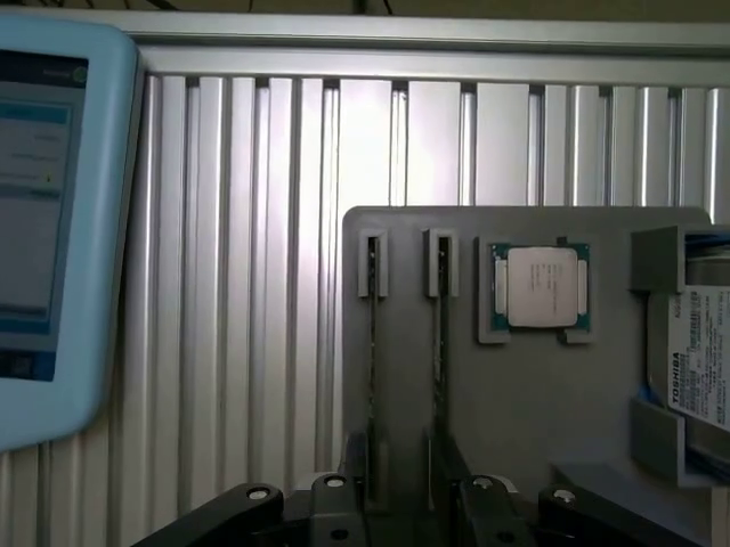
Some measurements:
I'm checking: the chip @ (542, 283) further than 0.1 metres from the camera?
yes
distance from camera to the screen @ (103, 228) in m?
0.223 metres
From where the camera stands, is the spot at (22, 350) or the spot at (437, 26) closer?
the spot at (22, 350)
Straight-line distance, the chip @ (542, 283) to the screen @ (103, 228) in m?
0.227 metres
Tell me the distance between the camera and the spot at (37, 473). Answer in m.
0.255 metres
